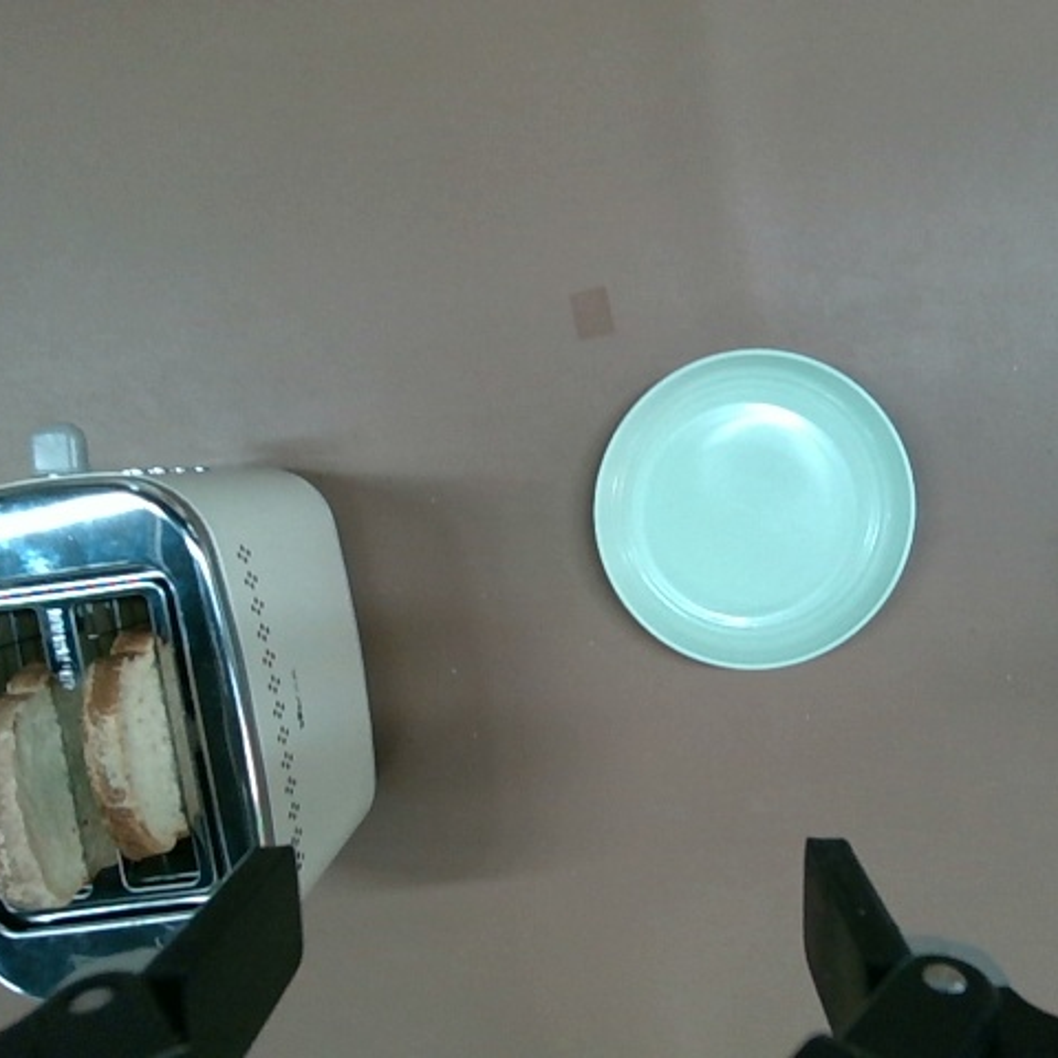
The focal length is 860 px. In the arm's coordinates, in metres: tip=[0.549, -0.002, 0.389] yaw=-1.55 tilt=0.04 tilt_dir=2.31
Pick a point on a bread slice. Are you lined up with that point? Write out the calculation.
Bread slice: at (131, 759)
Where the gripper would land: (615, 566)
Offset right in the image ≈ -0.199 m
Offset up in the image ≈ -0.049 m
Image right, in the arm's axes = (cos(yaw), sin(yaw)) = (cos(-1.55), sin(-1.55)) = (0.021, -1.000)
Image up, in the arm's axes = (-sin(yaw), cos(yaw)) = (1.000, 0.021)
Move = offset right × image right + offset up × image up = -0.199 × (0.021, -1.000) + (-0.049) × (1.000, 0.021) = (-0.053, 0.198) m
Goal = tip + move = (0.549, -0.002) + (-0.053, 0.198) = (0.496, 0.196) m
Length of the move = √((-0.053)² + 0.198²) = 0.205 m
Lined up (within 0.02 m)? 0.205 ≥ 0.02, so no
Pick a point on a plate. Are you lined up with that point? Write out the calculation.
Plate: at (752, 494)
Where the gripper would land: (615, 566)
Offset right in the image ≈ 0.088 m
Offset up in the image ≈ 0.043 m
Image right, in the arm's axes = (cos(yaw), sin(yaw)) = (cos(-1.55), sin(-1.55)) = (0.021, -1.000)
Image up, in the arm's axes = (-sin(yaw), cos(yaw)) = (1.000, 0.021)
Move = offset right × image right + offset up × image up = 0.088 × (0.021, -1.000) + 0.043 × (1.000, 0.021) = (0.045, -0.087) m
Goal = tip + move = (0.549, -0.002) + (0.045, -0.087) = (0.594, -0.089) m
Length of the move = √(0.045² + (-0.087)²) = 0.098 m
Lined up (within 0.02 m)? 0.098 ≥ 0.02, so no
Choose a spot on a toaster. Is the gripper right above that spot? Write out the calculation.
Toaster: at (27, 571)
Where the gripper would land: (615, 566)
Offset right in the image ≈ -0.259 m
Offset up in the image ≈ 0.026 m
Image right, in the arm's axes = (cos(yaw), sin(yaw)) = (cos(-1.55), sin(-1.55)) = (0.021, -1.000)
Image up, in the arm's axes = (-sin(yaw), cos(yaw)) = (1.000, 0.021)
Move = offset right × image right + offset up × image up = -0.259 × (0.021, -1.000) + 0.026 × (1.000, 0.021) = (0.021, 0.260) m
Goal = tip + move = (0.549, -0.002) + (0.021, 0.260) = (0.570, 0.258) m
Length of the move = √(0.021² + 0.260²) = 0.261 m
Lined up (within 0.02 m)? 0.261 ≥ 0.02, so no
